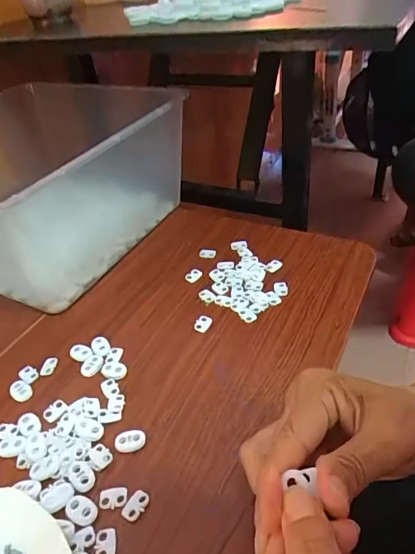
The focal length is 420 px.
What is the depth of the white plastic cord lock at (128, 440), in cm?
31.2
